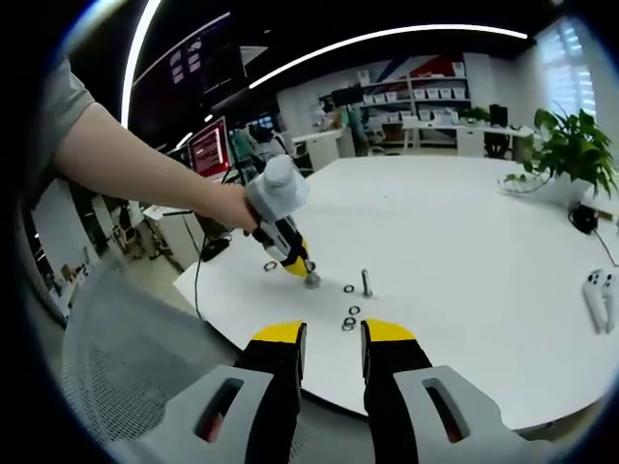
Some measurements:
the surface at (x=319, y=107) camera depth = 484.2cm
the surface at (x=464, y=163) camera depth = 77.9cm
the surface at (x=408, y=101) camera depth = 381.2cm
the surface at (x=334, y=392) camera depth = 20.3cm
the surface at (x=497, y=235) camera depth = 35.2cm
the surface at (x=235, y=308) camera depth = 37.3cm
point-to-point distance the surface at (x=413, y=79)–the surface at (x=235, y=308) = 525.4cm
